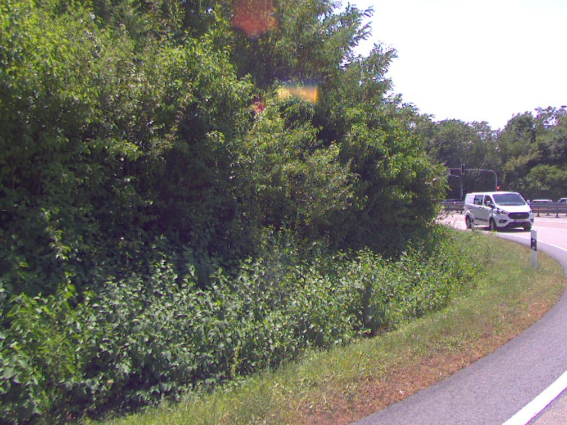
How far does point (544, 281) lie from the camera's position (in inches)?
424

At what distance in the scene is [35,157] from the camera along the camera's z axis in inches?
252

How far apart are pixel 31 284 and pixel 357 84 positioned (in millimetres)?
10694

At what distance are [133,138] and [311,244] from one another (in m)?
3.57

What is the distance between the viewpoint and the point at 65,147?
22.4 feet

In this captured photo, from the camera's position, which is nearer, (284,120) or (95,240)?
(95,240)

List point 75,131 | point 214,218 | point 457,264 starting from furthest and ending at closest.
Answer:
point 457,264
point 214,218
point 75,131

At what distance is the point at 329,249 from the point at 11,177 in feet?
18.6

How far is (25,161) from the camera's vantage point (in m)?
7.00

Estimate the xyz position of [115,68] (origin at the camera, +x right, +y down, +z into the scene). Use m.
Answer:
(-2.16, -1.79, 7.06)

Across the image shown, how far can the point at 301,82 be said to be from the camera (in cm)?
1210

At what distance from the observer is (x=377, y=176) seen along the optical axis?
11.8m

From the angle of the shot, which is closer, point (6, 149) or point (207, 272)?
point (6, 149)

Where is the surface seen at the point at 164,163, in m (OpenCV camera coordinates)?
(-1.74, -0.68, 8.04)

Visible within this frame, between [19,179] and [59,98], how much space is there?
3.58 ft

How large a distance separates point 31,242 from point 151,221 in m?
2.35

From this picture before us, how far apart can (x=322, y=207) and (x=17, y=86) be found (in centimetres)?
560

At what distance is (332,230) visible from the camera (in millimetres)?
11326

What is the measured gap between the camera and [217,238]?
8493mm

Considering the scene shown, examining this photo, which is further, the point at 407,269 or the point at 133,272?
the point at 407,269

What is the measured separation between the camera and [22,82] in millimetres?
5753

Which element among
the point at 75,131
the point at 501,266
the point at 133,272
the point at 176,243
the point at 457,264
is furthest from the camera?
the point at 501,266

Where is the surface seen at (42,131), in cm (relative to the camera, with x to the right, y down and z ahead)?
(-274, -89, 621)
